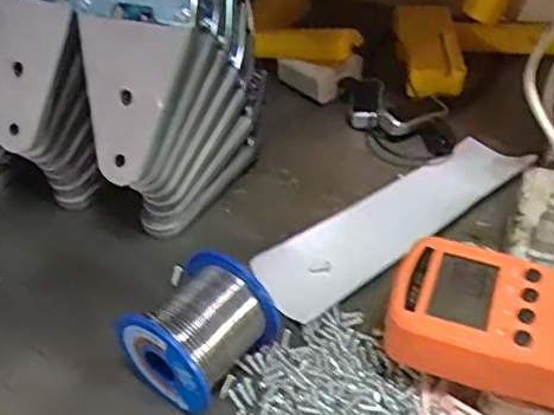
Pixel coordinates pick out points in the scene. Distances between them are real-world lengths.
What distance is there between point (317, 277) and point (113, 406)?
0.491ft

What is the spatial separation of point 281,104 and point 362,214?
0.473 ft

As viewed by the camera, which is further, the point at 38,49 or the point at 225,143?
the point at 225,143

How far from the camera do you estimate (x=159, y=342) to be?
0.316 metres

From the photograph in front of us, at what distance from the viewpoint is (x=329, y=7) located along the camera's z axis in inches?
25.45

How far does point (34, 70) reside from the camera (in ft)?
1.257

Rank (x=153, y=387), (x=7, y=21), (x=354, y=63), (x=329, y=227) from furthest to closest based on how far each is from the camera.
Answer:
1. (x=354, y=63)
2. (x=329, y=227)
3. (x=7, y=21)
4. (x=153, y=387)

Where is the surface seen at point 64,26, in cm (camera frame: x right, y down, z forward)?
(-12.2, -10.4, 37.4)

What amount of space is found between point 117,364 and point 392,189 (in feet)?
0.735

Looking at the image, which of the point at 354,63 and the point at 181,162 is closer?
the point at 181,162

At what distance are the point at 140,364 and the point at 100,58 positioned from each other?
17.0cm

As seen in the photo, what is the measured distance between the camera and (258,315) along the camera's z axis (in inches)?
14.06

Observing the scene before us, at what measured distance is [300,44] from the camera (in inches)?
21.69

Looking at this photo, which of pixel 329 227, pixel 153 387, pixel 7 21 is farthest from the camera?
pixel 329 227

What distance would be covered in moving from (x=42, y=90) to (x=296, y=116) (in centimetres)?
22.7

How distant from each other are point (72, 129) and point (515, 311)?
28.3cm

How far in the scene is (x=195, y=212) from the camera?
0.452 meters

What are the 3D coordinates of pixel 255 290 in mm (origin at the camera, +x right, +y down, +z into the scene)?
(-12, 45, 359)

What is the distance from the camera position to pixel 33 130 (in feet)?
1.309

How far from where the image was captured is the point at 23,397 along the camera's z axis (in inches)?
14.03

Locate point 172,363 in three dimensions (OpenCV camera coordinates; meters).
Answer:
(-0.051, 0.077, 0.318)

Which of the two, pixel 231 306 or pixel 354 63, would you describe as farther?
pixel 354 63

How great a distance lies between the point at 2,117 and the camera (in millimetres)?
391
